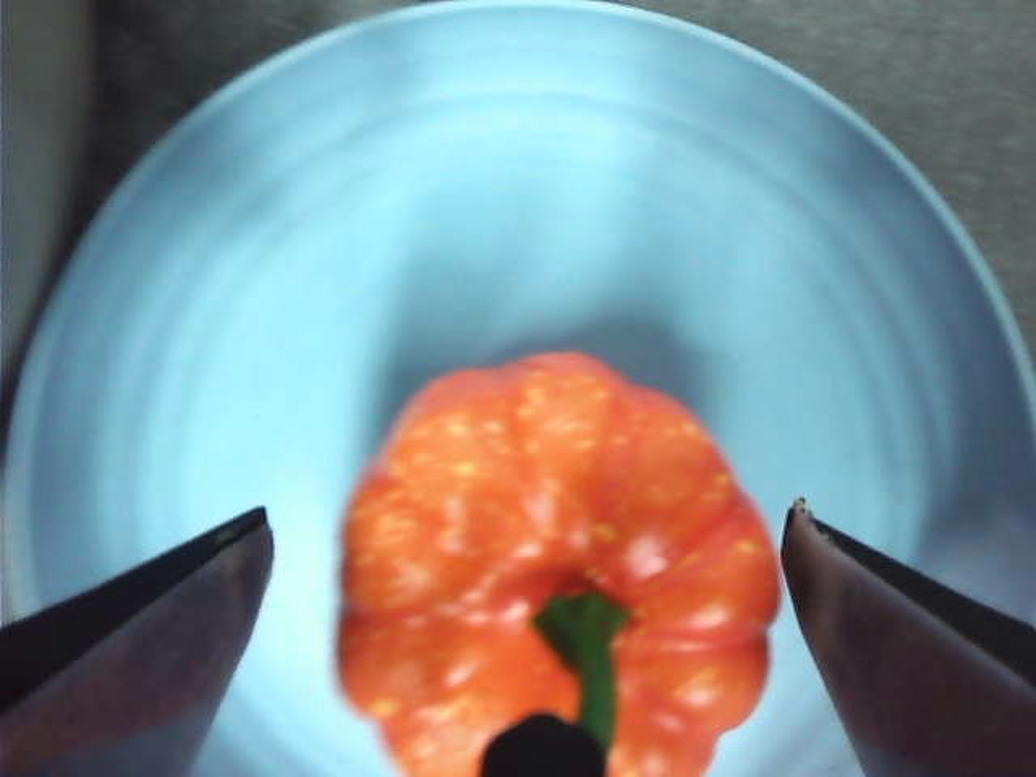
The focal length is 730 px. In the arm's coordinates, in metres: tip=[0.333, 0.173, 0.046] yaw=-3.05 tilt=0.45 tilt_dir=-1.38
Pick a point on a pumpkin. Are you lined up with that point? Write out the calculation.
Pumpkin: at (559, 536)
Where the gripper would land: (530, 527)
Offset right in the picture ≈ 0.005 m
Offset up in the picture ≈ 0.003 m
Picture right, in the arm's axes = (cos(yaw), sin(yaw)) = (cos(-3.05), sin(-3.05)) = (-0.996, -0.091)
Picture up, in the arm's axes = (-sin(yaw), cos(yaw)) = (0.091, -0.996)
Move = offset right × picture right + offset up × picture up = 0.005 × (-0.996, -0.091) + 0.003 × (0.091, -0.996) = (-0.005, -0.003) m
Goal = tip + move = (0.333, 0.173) + (-0.005, -0.003) = (0.328, 0.170) m
Distance to move = √((-0.005)² + (-0.003)²) = 0.006 m
Lined up (within 0.02 m)? 0.006 < 0.02, so yes
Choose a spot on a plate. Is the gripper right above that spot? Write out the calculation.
Plate: at (488, 212)
Where the gripper would land: (530, 527)
Offset right in the picture ≈ -0.012 m
Offset up in the picture ≈ 0.068 m
Picture right, in the arm's axes = (cos(yaw), sin(yaw)) = (cos(-3.05), sin(-3.05)) = (-0.996, -0.091)
Picture up, in the arm's axes = (-sin(yaw), cos(yaw)) = (0.091, -0.996)
Move = offset right × picture right + offset up × picture up = -0.012 × (-0.996, -0.091) + 0.068 × (0.091, -0.996) = (0.018, -0.067) m
Goal = tip + move = (0.333, 0.173) + (0.018, -0.067) = (0.351, 0.106) m
Distance to move = √(0.018² + (-0.067)²) = 0.069 m
Lined up (within 0.02 m)? 0.069 ≥ 0.02, so no
